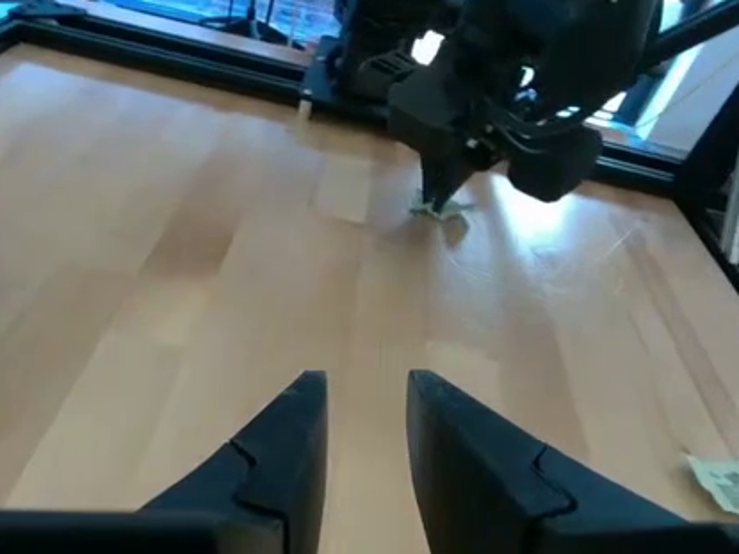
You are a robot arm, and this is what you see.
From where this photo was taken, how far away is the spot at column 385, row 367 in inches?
~13.8 inches.
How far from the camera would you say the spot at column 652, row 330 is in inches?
~18.1 inches.
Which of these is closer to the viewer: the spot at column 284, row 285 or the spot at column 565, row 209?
The spot at column 284, row 285.
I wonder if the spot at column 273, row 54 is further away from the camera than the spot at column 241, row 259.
Yes.
